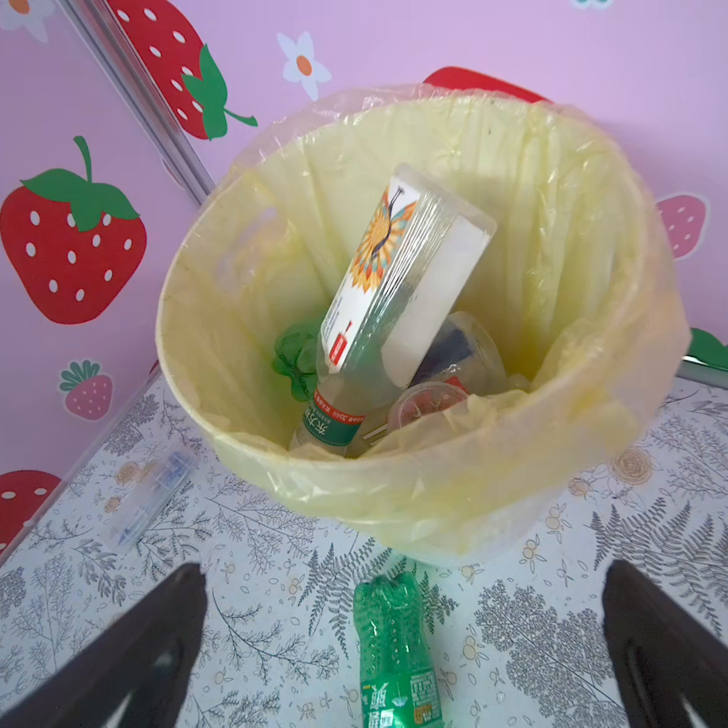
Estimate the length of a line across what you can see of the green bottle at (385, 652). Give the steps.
Real span ≈ 5.5 cm
Edge pixels: (360, 655), (428, 649)
Span in the image = √((428 - 360)² + (655 - 649)²) = 68 px
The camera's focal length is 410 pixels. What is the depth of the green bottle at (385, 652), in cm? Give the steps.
Depth = focal length · real span / span in the image = 410 · 5.5 / 68 = 33.2 cm
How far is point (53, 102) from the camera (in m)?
0.488
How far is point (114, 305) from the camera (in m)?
0.605
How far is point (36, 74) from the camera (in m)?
0.469
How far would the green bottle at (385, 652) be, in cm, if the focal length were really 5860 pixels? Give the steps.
Depth = focal length · real span / span in the image = 5860 · 5.5 / 68 = 474.0 cm
